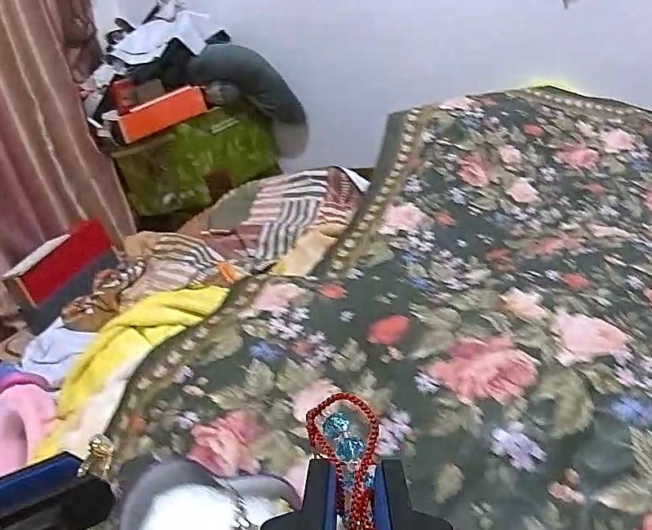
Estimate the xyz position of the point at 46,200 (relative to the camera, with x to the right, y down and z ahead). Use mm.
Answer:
(-1025, -278, 1659)

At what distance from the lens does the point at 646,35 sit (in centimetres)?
109.7

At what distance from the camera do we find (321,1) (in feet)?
5.10

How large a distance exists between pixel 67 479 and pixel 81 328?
0.76 meters

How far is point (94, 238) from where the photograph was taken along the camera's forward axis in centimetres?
120.8

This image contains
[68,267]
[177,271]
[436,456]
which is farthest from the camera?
[68,267]

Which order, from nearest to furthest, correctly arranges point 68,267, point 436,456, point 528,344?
1. point 436,456
2. point 528,344
3. point 68,267

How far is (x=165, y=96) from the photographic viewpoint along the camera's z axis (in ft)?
4.92

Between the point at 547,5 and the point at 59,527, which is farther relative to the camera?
the point at 547,5

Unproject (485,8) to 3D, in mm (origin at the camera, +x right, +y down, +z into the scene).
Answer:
(455, -784, 1313)

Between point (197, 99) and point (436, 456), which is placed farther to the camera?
point (197, 99)

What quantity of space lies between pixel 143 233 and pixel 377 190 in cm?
63.1

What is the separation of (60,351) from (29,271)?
42.0 cm

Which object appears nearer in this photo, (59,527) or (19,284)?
(59,527)

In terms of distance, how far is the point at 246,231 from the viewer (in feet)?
3.65

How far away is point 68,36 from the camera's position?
5.823 ft

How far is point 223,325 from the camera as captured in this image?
1.398 feet

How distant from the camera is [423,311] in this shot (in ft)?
1.13

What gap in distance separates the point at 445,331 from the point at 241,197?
101.0 centimetres

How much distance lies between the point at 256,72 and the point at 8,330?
124.4cm

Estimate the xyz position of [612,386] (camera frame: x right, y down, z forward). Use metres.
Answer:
(0.162, 0.063, 0.245)

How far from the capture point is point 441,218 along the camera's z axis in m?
0.61

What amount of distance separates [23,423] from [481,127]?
31.11 inches
